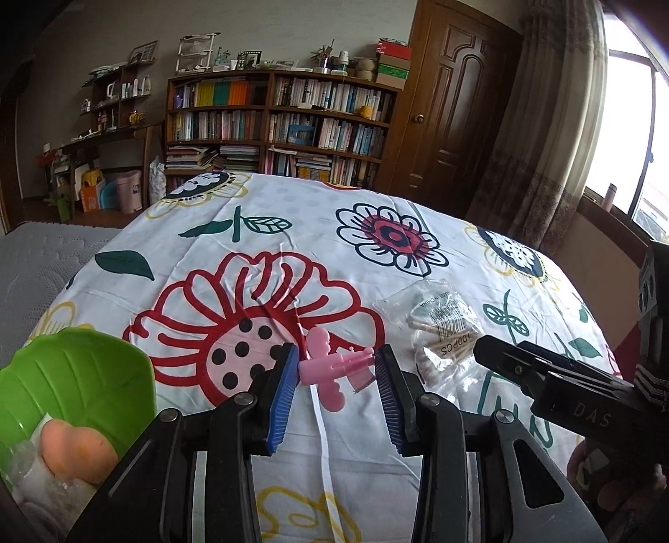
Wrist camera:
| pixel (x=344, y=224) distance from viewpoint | 32.5 cm |
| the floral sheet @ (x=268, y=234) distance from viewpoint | 27.6 cm |
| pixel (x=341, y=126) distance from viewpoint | 144.8 cm |
